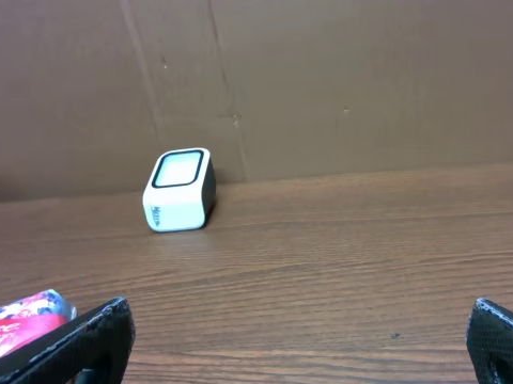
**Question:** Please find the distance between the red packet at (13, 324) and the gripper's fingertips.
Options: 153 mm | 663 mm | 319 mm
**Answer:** 319 mm

